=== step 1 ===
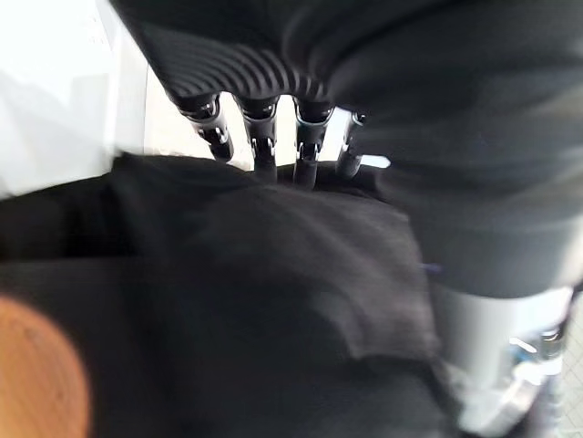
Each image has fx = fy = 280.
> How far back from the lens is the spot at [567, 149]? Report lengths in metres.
Somewhere near 0.058 meters.
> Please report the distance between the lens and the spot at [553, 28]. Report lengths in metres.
I'd estimate 0.041 meters.
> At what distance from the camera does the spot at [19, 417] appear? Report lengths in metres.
0.127 meters from the camera.
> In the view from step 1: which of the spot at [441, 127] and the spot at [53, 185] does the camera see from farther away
The spot at [53, 185] is deeper.
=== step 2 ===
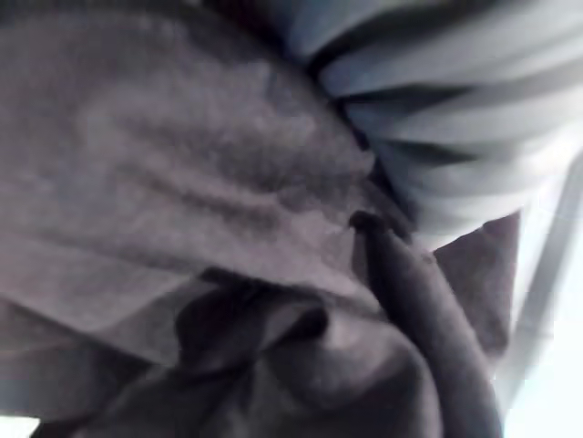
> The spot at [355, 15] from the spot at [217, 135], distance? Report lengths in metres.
0.033 meters or so.
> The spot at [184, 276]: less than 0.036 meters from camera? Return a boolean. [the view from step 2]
false
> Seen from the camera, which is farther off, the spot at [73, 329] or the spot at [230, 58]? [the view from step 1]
The spot at [73, 329], by depth.
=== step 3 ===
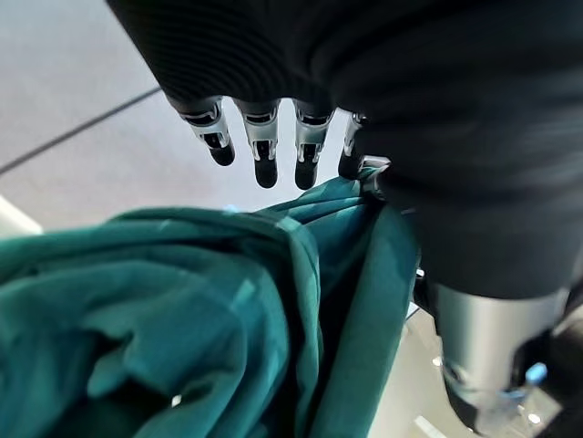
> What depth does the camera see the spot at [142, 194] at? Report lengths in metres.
0.448 meters from the camera.
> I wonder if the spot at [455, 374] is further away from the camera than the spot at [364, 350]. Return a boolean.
false
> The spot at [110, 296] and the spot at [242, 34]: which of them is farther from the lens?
the spot at [110, 296]
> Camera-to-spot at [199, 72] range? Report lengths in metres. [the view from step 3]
I'd estimate 0.071 meters.
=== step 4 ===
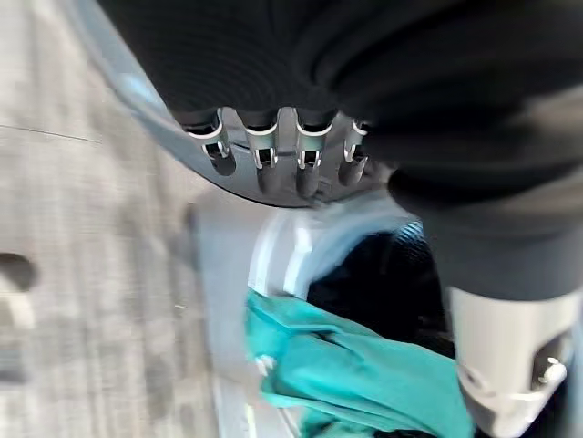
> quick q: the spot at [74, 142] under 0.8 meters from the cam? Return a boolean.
true
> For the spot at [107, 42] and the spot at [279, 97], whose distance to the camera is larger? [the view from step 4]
The spot at [107, 42] sits farther back.
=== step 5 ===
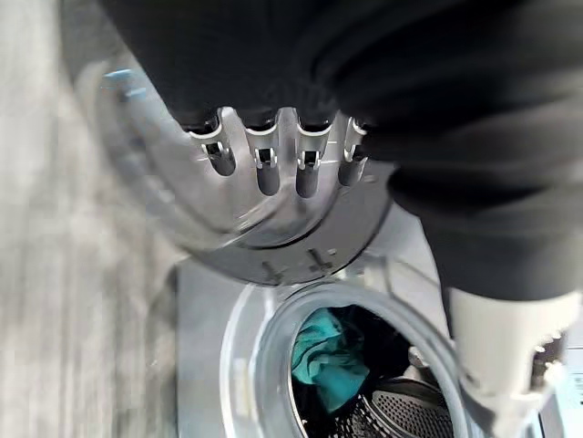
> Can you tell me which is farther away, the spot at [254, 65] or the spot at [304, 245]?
It's the spot at [304, 245].
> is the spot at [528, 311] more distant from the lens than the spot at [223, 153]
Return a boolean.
false
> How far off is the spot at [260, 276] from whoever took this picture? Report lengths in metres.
That's 0.449 meters.
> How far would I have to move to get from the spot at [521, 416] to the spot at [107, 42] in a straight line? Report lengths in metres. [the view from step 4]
0.377 meters or so.
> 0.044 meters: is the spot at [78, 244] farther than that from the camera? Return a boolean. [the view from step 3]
true
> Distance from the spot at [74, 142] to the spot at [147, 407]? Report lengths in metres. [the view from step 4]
Roughly 0.462 meters.
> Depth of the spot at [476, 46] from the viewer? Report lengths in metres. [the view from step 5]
Close to 0.043 meters.
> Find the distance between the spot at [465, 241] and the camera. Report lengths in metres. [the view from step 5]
I'd say 0.064 meters.
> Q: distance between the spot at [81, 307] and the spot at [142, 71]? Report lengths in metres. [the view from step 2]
Looks like 0.047 meters.
